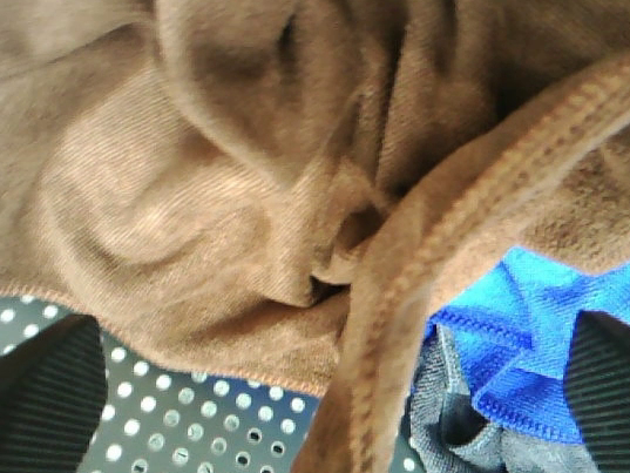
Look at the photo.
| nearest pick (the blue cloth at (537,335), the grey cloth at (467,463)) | The blue cloth |
